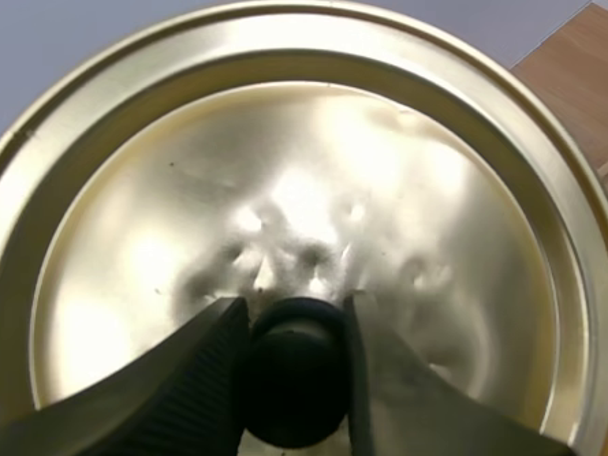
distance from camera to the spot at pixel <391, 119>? 169 millimeters.
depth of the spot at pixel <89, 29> 288 millimeters.
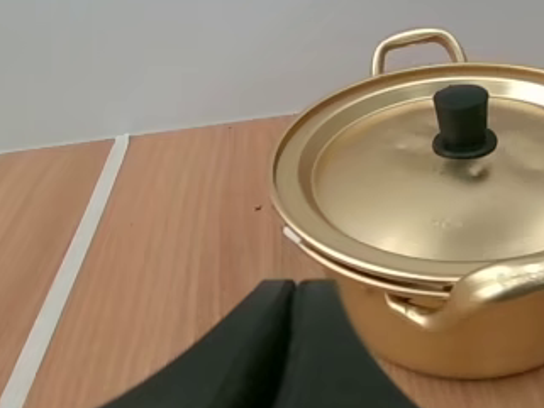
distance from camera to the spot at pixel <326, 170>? 296 millimeters.
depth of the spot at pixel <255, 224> 394 millimeters.
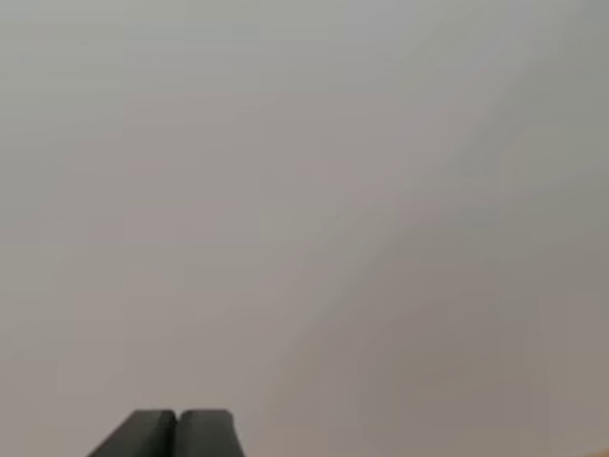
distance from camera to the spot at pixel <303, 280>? 518 millimeters.
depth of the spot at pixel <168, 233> 496 millimeters.
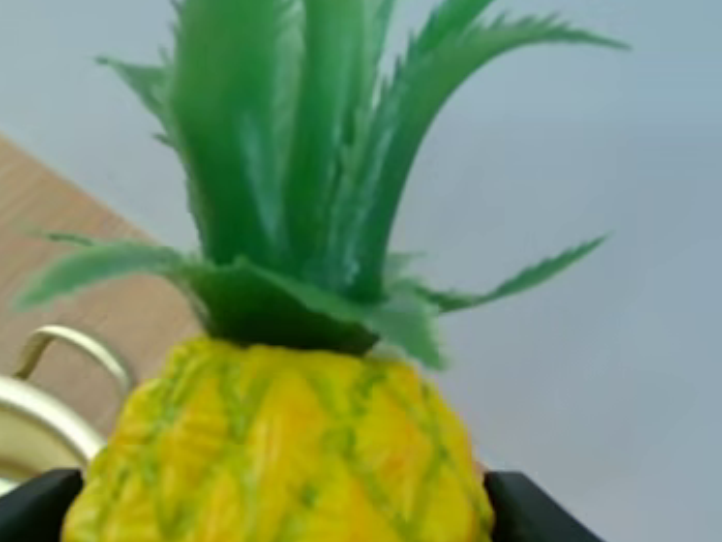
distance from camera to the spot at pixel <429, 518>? 92 millimeters.
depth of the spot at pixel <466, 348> 360 millimeters.
